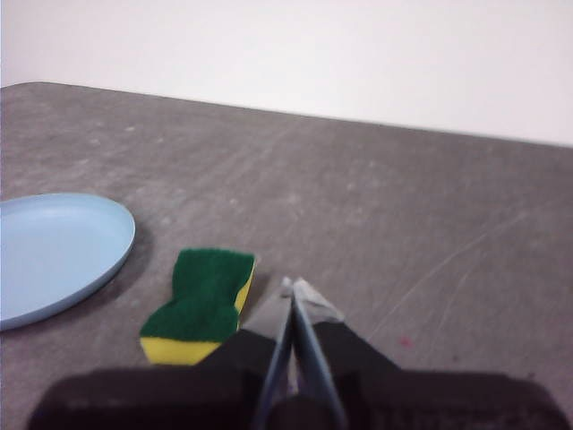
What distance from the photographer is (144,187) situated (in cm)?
51.9

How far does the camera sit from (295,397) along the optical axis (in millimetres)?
85

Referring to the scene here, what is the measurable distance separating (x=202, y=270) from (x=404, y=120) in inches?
21.35

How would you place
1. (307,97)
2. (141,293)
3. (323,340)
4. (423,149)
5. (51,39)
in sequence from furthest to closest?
(51,39) → (307,97) → (423,149) → (141,293) → (323,340)

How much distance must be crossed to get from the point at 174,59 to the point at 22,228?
0.517 meters

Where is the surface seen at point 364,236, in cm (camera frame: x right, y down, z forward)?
(7.7, 2.4, 43.8)

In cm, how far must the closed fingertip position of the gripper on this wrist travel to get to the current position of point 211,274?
21.0

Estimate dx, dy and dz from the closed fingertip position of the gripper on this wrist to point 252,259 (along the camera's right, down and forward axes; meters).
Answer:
(-0.036, 0.014, 0.219)

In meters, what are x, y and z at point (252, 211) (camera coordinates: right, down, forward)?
(-0.048, -0.002, 0.476)

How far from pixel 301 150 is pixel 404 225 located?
0.240m

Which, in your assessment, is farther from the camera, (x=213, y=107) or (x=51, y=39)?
(x=51, y=39)

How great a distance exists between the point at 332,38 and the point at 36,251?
0.568 metres

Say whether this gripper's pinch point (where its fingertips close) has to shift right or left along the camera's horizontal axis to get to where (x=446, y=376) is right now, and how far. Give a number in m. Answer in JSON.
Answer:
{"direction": "right", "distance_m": 0.022}

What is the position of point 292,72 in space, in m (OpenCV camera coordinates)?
(-0.003, -0.268, 0.763)

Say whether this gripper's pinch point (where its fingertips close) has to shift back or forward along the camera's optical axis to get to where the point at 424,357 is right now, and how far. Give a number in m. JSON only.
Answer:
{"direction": "forward", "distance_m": 0.171}

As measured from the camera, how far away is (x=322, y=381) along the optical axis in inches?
3.29

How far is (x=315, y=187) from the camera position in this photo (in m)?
0.533

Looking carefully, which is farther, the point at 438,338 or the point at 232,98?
the point at 232,98

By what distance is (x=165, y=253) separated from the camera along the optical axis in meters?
0.406

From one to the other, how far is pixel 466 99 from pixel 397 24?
0.174 metres

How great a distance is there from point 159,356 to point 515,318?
28.6 centimetres

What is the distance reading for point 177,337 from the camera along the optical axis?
279 mm

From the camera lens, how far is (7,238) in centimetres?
40.7

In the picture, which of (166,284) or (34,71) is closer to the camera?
(166,284)

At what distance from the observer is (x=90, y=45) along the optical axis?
0.858 m

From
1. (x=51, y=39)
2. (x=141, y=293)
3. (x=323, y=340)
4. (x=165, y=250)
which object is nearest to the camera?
(x=323, y=340)

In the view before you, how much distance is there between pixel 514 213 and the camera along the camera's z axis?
487 mm
